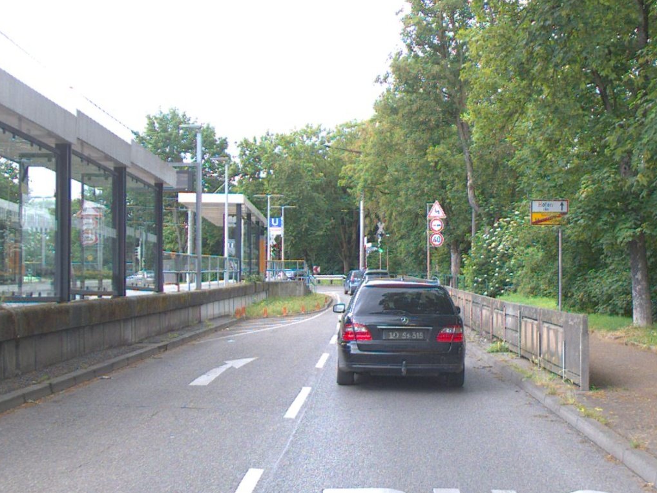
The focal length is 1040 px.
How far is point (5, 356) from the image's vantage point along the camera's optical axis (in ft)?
42.7

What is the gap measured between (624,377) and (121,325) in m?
9.10

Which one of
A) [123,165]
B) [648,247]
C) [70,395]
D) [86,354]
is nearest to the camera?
[70,395]

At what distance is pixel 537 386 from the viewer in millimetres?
13669

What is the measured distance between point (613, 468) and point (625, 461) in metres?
0.37

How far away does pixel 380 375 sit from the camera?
13330 millimetres

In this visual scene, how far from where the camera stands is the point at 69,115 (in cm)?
1555

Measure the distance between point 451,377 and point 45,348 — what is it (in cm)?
557

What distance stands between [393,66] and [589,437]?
3960cm

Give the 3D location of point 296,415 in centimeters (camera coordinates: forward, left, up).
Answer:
(1150, 34, -178)

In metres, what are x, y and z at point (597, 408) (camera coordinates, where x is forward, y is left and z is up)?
(10.83, -2.85, -1.63)

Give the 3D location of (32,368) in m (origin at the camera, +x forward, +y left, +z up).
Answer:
(14.01, 3.88, -1.54)

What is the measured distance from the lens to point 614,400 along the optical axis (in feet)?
38.7

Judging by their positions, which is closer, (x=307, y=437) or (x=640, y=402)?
(x=307, y=437)

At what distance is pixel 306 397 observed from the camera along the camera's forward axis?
1312 centimetres

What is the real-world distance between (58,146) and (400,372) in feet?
21.0

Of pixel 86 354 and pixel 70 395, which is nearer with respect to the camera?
pixel 70 395

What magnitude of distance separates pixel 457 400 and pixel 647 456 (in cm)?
494

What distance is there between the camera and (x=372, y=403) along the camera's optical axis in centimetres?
1261

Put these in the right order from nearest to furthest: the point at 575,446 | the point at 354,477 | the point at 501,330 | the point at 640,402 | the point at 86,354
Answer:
1. the point at 354,477
2. the point at 575,446
3. the point at 640,402
4. the point at 86,354
5. the point at 501,330

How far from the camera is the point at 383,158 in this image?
68616 mm

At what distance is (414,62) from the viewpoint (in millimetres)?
45460

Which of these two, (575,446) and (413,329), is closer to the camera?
(575,446)
